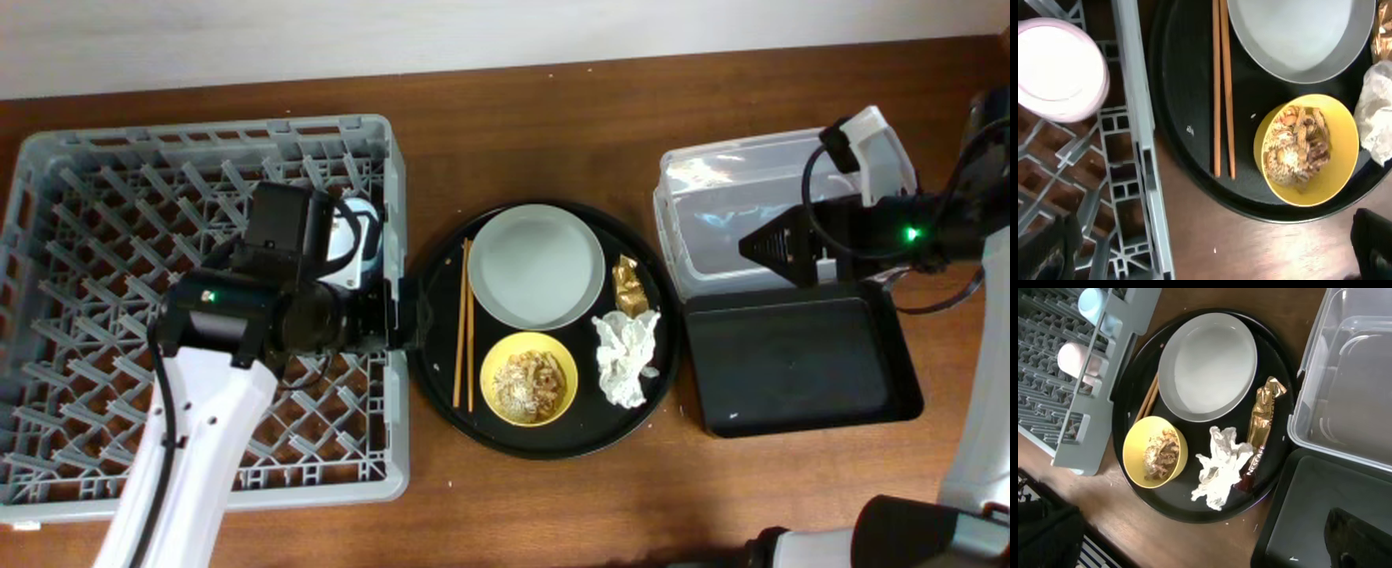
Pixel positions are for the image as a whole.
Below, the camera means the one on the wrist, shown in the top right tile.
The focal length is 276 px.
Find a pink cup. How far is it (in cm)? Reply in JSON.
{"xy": [1051, 68], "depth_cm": 16.1}
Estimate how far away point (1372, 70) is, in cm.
32.0
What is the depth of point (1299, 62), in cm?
32.4
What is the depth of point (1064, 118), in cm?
19.6
